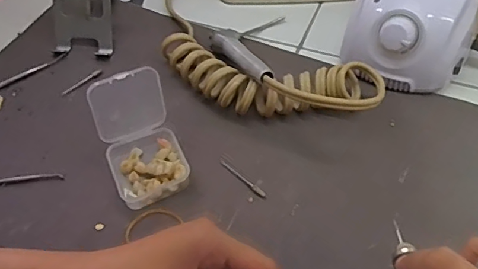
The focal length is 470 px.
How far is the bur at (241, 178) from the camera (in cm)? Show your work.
Edge pixels: (220, 160), (266, 197)
Actual span ≈ 4.7 cm
Apparent span = √((266 − 220)² + (197 − 160)²) = 59 px
Depth = focal length × actual span / apparent span = 470 × 4.7 / 59 = 37.4 cm
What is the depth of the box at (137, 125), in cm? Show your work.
Edge pixels: (117, 73), (160, 199)
Actual span ≈ 10.1 cm
Apparent span = √((160 − 117)² + (199 − 73)²) = 133 px
Depth = focal length × actual span / apparent span = 470 × 10.1 / 133 = 35.7 cm
